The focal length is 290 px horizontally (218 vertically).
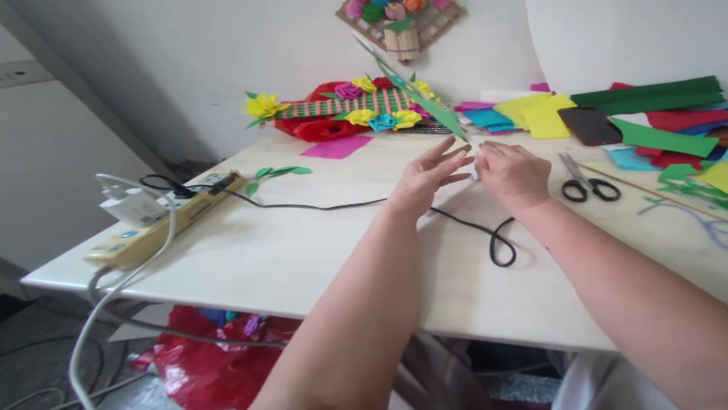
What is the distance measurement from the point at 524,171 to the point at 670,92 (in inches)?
19.35

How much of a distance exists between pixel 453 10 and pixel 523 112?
355 millimetres

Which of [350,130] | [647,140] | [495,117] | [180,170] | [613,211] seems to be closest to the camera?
[613,211]

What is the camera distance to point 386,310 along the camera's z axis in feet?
0.90

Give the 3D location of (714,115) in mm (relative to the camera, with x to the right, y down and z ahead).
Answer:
(584, -186, 336)

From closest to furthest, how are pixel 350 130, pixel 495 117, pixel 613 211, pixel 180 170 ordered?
1. pixel 613 211
2. pixel 495 117
3. pixel 350 130
4. pixel 180 170

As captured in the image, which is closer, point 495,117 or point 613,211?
point 613,211

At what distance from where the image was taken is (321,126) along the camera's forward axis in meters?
0.67

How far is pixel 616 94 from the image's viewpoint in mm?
451

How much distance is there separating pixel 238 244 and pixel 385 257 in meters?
0.24

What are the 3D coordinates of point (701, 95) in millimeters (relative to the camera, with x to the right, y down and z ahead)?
(603, -248, 356)

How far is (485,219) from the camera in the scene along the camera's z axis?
0.36 meters

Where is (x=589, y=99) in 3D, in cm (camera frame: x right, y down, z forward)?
(46.8, -28.5, 48.4)

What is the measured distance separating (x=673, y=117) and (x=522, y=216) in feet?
1.46

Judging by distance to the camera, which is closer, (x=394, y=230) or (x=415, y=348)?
(x=394, y=230)

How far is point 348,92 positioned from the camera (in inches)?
26.38

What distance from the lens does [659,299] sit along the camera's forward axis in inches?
7.01

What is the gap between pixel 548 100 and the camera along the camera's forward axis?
53.0cm

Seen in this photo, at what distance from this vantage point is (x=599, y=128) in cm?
44.4

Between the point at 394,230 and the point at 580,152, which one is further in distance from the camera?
the point at 580,152

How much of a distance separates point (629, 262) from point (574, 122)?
44.2 cm

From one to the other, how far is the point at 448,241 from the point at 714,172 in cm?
38.7

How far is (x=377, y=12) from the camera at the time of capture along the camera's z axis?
0.56 meters
